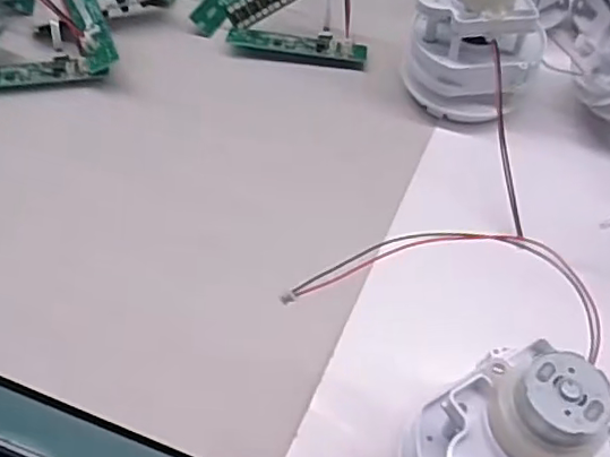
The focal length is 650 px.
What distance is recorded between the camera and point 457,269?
28.8 centimetres

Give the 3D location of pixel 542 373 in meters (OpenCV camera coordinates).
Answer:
(0.065, 0.040, 0.179)

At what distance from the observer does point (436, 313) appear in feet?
0.922

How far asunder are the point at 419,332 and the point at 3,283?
187 millimetres

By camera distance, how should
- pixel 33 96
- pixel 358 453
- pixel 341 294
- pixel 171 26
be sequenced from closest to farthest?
1. pixel 358 453
2. pixel 341 294
3. pixel 33 96
4. pixel 171 26

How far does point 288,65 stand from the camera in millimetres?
388

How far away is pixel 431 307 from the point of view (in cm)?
28.2

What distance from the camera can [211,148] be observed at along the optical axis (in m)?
0.359

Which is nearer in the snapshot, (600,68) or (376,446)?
(376,446)

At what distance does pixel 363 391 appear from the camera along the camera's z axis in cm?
26.1

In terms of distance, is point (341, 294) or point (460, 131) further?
point (460, 131)

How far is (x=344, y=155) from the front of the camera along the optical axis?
13.96 inches

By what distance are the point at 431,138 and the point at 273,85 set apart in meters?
0.100

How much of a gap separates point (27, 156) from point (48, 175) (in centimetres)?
1.6

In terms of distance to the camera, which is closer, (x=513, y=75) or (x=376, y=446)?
(x=376, y=446)

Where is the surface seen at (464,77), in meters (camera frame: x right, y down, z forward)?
(0.082, -0.077, 0.333)

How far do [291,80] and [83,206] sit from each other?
141 mm

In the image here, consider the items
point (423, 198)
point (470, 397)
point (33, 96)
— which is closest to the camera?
point (470, 397)

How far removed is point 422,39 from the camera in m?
0.344

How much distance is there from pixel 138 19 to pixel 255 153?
121mm

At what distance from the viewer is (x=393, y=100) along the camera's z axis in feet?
1.214

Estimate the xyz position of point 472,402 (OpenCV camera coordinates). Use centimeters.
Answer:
(5.3, 5.5, 20.5)

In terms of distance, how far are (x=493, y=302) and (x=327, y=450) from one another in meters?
0.096
